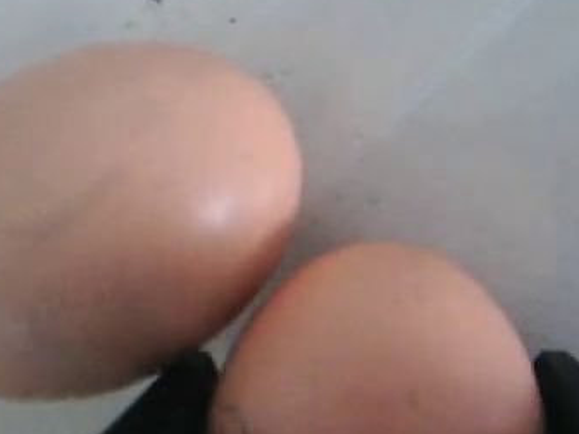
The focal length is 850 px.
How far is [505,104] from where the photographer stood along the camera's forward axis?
115 millimetres

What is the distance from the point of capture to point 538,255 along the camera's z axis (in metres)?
0.119

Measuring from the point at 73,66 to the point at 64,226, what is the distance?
0.78 inches

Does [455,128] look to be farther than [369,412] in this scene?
Yes

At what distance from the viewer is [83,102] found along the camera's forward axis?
97mm

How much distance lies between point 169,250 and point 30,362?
0.020 meters

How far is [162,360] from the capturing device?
0.104 meters

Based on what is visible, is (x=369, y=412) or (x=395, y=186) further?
(x=395, y=186)

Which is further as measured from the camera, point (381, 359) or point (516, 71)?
point (516, 71)

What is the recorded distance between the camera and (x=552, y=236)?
0.117 metres

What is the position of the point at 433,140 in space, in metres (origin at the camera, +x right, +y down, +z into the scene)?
(0.021, -0.011, 0.121)

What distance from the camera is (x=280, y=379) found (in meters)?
0.096

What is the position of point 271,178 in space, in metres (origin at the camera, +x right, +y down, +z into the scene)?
(-0.002, -0.005, 0.100)

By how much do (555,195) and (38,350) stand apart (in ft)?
0.226

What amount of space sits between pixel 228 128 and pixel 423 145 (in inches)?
1.39

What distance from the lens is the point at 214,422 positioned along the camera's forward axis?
10.0 centimetres

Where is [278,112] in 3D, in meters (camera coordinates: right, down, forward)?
(-0.001, -0.013, 0.106)

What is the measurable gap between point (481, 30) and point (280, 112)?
3.1 cm

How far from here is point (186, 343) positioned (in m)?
0.103

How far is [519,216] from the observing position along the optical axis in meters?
0.119

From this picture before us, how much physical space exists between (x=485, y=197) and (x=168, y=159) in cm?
4.8
